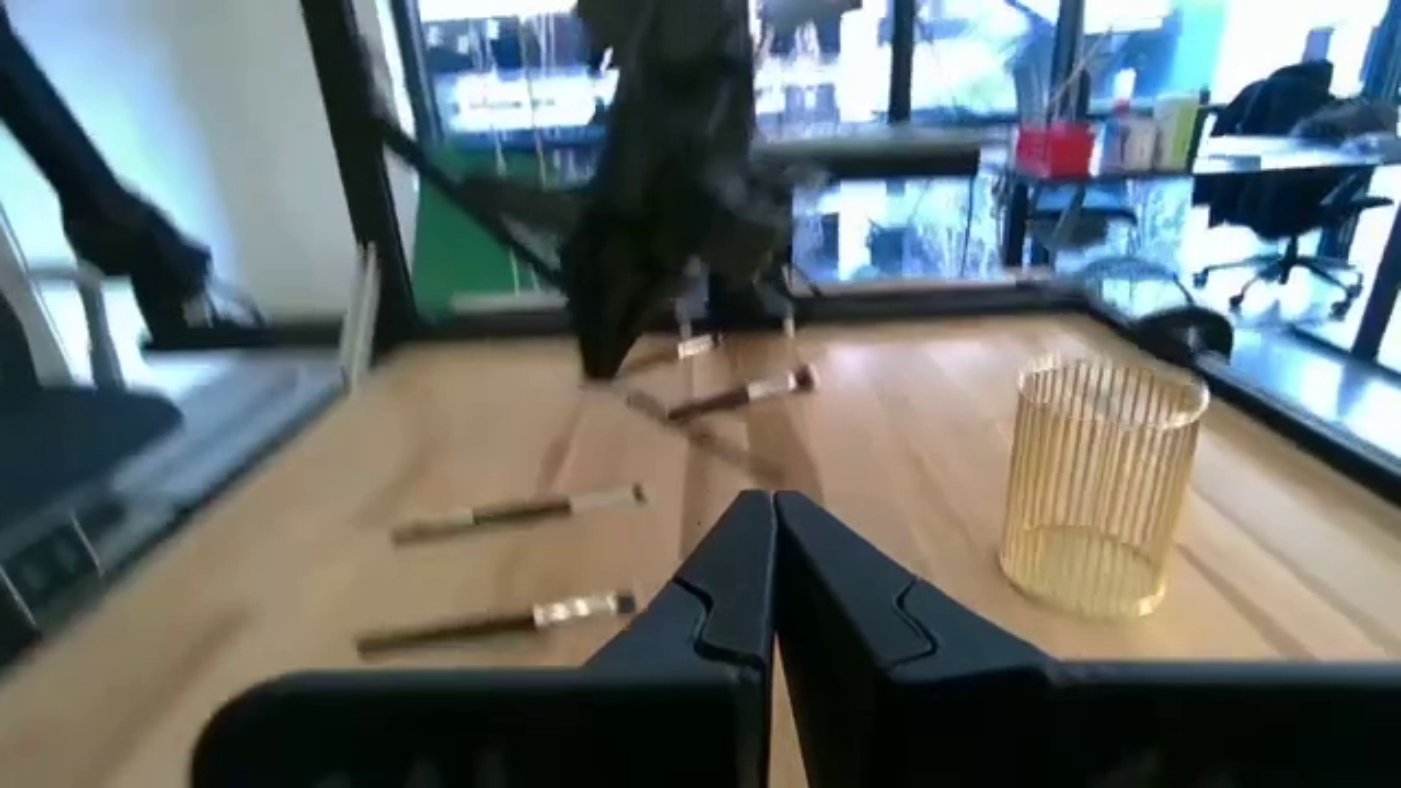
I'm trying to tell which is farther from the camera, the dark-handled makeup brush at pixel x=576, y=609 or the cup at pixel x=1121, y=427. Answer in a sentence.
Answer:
The dark-handled makeup brush is the more distant one.
